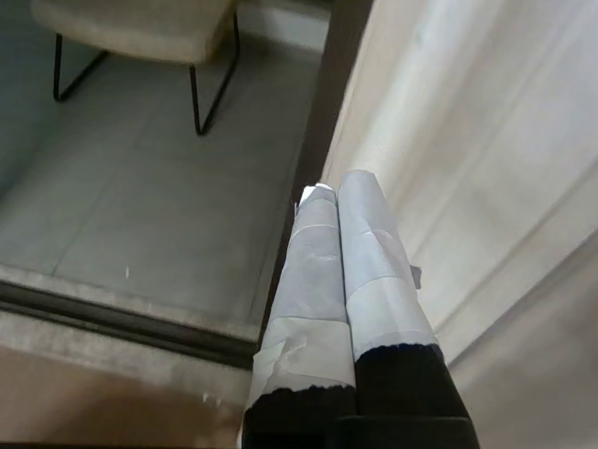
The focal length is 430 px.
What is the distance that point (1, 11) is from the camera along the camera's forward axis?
74.33 inches

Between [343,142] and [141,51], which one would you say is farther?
[141,51]

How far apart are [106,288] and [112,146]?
57.4 centimetres

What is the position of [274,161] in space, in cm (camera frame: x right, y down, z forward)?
(-9.2, -23.0, 159.8)

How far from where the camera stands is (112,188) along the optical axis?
1426mm

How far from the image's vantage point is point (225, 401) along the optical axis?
43.82 inches

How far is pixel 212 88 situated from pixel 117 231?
2.607ft

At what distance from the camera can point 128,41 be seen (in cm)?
136.4

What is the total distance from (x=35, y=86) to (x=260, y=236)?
110.0cm

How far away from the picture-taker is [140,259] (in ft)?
4.213

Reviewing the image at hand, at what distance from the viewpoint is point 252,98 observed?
5.954 ft

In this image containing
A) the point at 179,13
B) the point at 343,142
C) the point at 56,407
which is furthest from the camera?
the point at 179,13

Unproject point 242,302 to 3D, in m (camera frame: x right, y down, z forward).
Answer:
(-0.163, 0.223, 1.236)

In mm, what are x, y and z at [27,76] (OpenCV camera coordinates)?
(-1068, -584, 1692)

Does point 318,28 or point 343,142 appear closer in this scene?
point 343,142

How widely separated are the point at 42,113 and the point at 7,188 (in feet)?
1.211

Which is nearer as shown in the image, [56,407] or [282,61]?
[56,407]

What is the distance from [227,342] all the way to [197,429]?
22.0 centimetres

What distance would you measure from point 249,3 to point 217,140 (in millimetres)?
689

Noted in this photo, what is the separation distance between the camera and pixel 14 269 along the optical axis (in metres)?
1.209

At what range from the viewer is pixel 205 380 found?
3.702 feet

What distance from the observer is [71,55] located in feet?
5.960

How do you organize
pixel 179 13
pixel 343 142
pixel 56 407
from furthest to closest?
1. pixel 179 13
2. pixel 56 407
3. pixel 343 142
